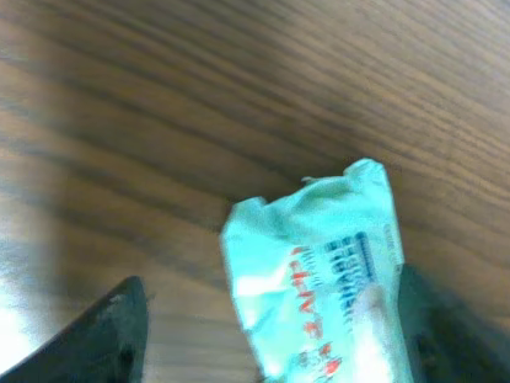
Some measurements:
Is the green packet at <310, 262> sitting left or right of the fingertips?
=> right
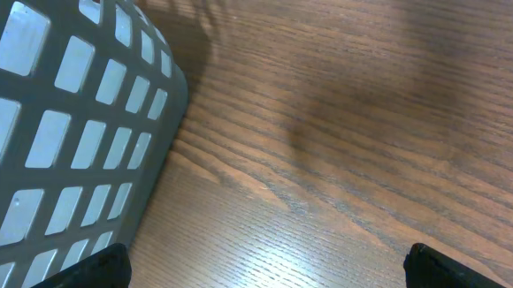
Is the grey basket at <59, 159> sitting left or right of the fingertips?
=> left
